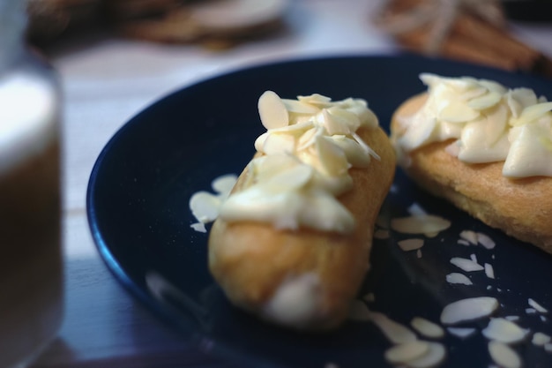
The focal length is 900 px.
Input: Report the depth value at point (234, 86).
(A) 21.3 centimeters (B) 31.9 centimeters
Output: B
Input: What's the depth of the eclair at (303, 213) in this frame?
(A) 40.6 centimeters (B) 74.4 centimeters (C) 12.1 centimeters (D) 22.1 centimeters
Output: D
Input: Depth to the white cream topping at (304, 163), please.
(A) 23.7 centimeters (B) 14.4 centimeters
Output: A
